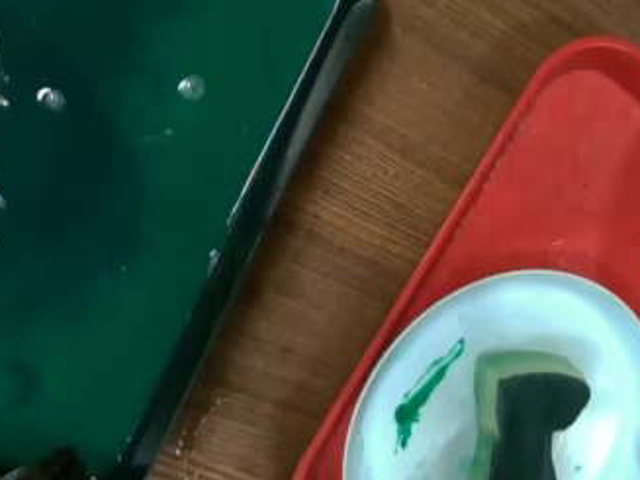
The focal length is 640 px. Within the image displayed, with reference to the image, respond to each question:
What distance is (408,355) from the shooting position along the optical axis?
1.018ft

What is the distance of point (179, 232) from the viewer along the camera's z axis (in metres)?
0.284

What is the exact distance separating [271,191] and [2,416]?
144 millimetres

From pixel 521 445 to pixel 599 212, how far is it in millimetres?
129

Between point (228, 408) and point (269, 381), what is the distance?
22 mm

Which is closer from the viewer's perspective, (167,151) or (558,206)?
(167,151)

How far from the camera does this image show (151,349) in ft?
0.946

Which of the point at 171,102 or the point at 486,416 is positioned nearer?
the point at 171,102

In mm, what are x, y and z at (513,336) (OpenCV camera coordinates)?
(101, 50, 320)

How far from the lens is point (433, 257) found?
30.3 centimetres

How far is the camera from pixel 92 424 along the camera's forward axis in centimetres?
28.8

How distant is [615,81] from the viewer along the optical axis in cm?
31.4

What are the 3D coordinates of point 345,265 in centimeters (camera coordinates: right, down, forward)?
(1.3, 1.2, 30.4)

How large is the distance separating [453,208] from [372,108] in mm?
62

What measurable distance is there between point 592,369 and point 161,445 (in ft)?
0.733

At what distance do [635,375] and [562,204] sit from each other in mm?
106

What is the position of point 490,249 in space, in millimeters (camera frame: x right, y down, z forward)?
(87, 5, 314)

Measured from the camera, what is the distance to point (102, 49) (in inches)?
10.62

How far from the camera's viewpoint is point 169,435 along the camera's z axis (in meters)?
0.299

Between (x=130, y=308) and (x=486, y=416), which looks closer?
(x=130, y=308)

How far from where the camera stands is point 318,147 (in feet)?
0.968
